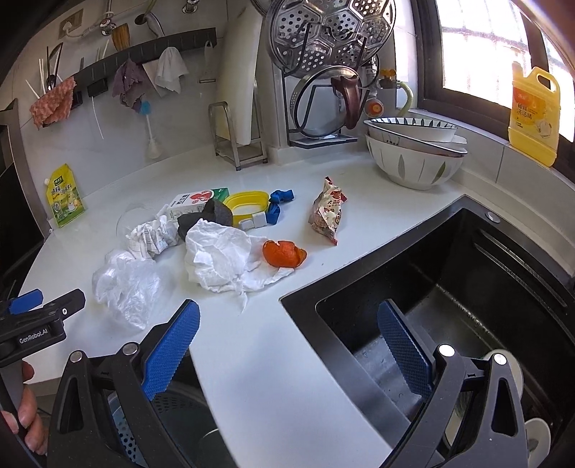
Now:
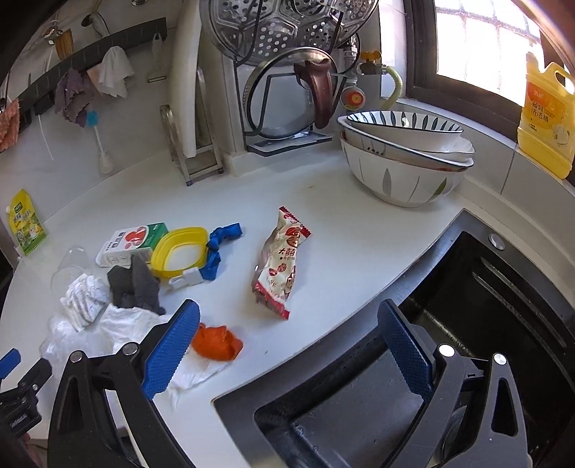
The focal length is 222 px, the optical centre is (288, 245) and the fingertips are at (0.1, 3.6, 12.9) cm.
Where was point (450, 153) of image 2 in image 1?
[448, 143]
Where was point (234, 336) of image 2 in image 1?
[300, 249]
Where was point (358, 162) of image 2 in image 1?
[379, 152]
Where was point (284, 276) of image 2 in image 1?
[334, 213]
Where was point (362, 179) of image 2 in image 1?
[383, 166]
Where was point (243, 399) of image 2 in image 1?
[305, 296]
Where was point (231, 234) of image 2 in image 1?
[286, 196]
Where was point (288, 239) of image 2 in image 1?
[333, 196]
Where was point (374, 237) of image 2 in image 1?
[394, 205]
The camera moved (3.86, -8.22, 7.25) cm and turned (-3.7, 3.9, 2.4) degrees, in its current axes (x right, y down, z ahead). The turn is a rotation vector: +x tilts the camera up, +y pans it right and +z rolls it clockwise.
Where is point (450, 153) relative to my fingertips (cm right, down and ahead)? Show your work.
Match in image 1: (448, 143)
Lens distortion: too large to triangulate
Depth by eye ~ 18.8 cm
Right of the camera ~ 18.6 cm
Down from the camera ~ -10.5 cm
From the fingertips = (right, down, depth) - fingertips = (18.6, -10.5, 18.8) - (0.1, 3.6, 12.9) = (18.5, -14.1, 5.9) cm
If I closed now, would that point be between the fingertips? no
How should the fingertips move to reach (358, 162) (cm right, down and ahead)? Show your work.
Match in image 1: (379, 152)
Lens distortion: too large to triangulate
Depth by eye ~ 26.3 cm
Right of the camera ~ 9.0 cm
Down from the camera ~ -10.7 cm
From the fingertips = (right, down, depth) - fingertips = (9.0, -10.7, 26.3) - (0.1, 3.6, 12.9) = (8.9, -14.3, 13.4) cm
If I closed now, would that point be between the fingertips? no
